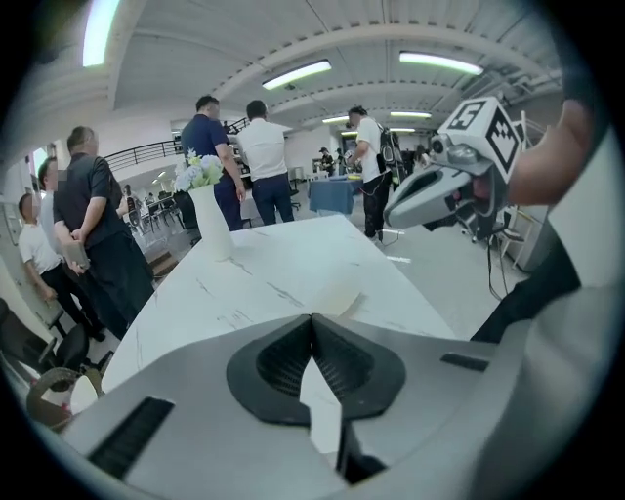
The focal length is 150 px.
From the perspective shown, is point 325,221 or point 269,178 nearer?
point 325,221

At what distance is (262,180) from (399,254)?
178.1 cm

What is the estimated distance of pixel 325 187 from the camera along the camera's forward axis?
5.700ft

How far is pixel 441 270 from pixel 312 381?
1889 millimetres

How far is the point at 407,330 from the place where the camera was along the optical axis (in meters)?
0.20

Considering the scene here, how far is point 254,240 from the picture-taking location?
0.55 meters

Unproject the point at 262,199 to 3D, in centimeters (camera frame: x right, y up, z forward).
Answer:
(-48.3, 47.1, 140.3)

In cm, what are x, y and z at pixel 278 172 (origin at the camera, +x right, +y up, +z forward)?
(-30.3, 71.6, 131.5)

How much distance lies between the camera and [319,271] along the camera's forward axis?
36.2cm

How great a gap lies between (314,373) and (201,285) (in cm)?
36.3

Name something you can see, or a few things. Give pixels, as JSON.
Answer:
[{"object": "glasses case", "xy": [334, 298]}]

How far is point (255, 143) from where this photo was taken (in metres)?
1.10

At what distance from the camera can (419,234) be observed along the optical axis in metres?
2.01

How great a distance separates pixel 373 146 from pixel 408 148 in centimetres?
551.6

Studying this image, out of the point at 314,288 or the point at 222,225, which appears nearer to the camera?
the point at 314,288

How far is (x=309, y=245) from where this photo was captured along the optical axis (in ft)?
1.58

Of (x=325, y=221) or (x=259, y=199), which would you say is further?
(x=259, y=199)

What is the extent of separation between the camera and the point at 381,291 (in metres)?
0.28
